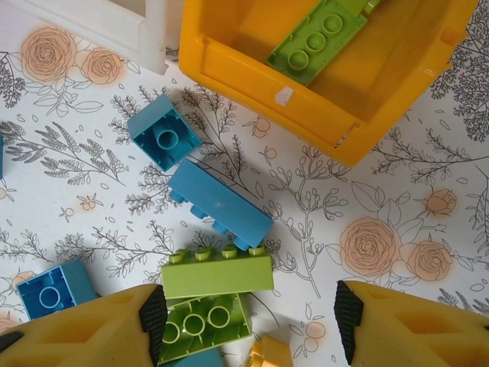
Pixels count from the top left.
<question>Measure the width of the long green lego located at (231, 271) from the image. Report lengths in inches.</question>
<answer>Close to 1.0 in.</answer>
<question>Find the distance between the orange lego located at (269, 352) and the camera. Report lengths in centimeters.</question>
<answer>It's 17.8 cm away.</answer>
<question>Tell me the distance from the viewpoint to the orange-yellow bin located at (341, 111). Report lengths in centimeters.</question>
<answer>15.7 cm from the camera.</answer>
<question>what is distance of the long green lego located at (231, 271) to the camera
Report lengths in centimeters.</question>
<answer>It's about 16.9 cm away.</answer>
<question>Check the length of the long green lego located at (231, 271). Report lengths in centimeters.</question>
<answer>It measures roughly 6.2 cm.</answer>
